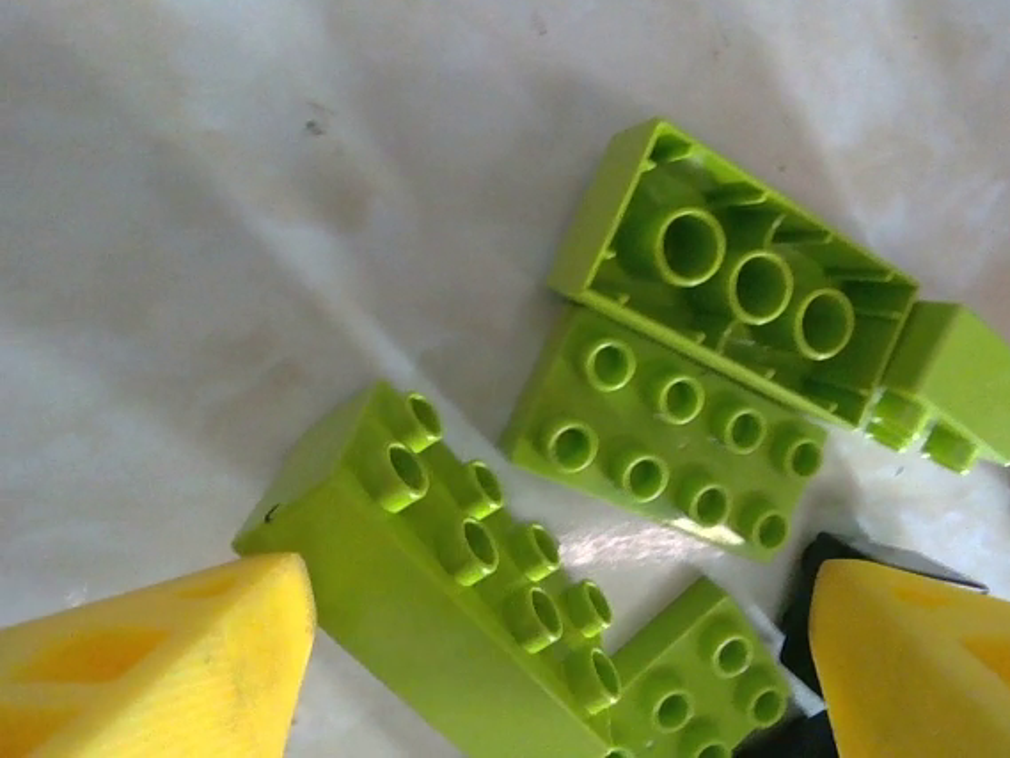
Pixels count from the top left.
If a sideways scanning beam hits the bigger green brick near column 687, row 251 after the lime green brick near column 448, row 597, is it travelling toward the left or right? -> right
If the screen darkens row by row starting at the bottom, which of the bigger green brick near column 687, row 251 or the lime green brick near column 448, row 597 goes dark first? -> the lime green brick
If the lime green brick near column 448, row 597 and the bigger green brick near column 687, row 251 were accidentally swapped, on which side of the bigger green brick near column 687, row 251 would the lime green brick near column 448, row 597 then be, right or left? -> right
After turning the picture upside down, would the bigger green brick near column 687, row 251 end up nearer the bottom edge than the lime green brick near column 448, row 597? -> yes
